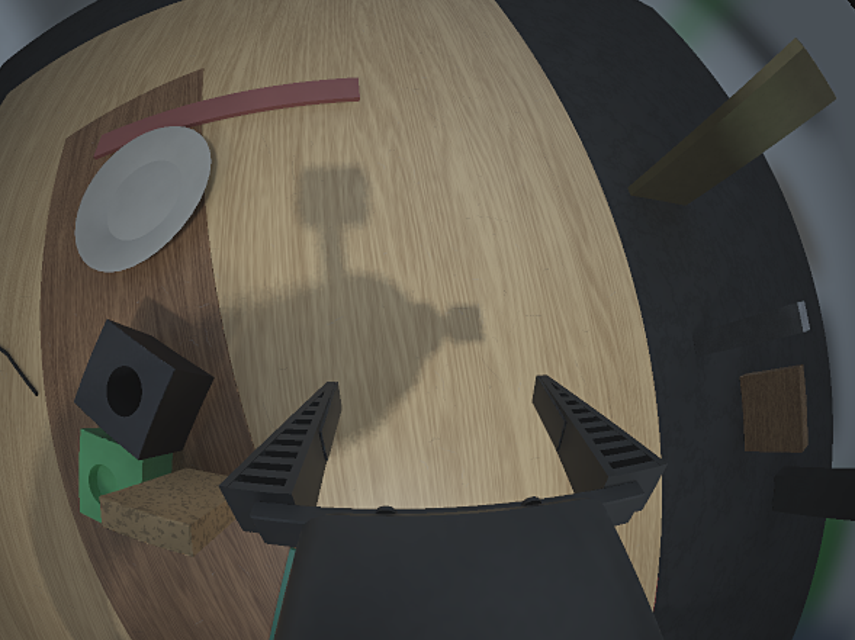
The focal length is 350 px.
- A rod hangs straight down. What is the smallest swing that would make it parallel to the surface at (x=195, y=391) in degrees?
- 0 deg
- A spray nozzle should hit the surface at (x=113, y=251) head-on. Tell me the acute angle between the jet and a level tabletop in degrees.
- 69 deg
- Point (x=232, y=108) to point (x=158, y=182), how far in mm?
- 98 millimetres
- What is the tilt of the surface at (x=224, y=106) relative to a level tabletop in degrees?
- 1 deg
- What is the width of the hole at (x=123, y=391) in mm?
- 29 millimetres
